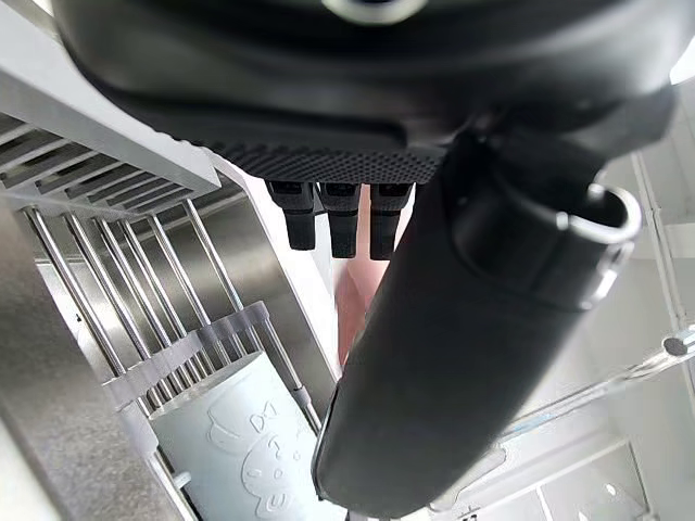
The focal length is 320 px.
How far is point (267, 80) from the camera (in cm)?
4.1
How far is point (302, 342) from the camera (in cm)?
43.0
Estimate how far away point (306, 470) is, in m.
0.21
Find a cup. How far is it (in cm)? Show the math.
Pixel: (244, 456)
Edges: (190, 497), (309, 427)
Size in pixels = √((309 - 190)² + (497 - 427)²) = 138 px
Real size ≈ 8.0 cm
Distance = focal length · real size / size in pixels = 320 · 8.0 / 138 = 18.6 cm
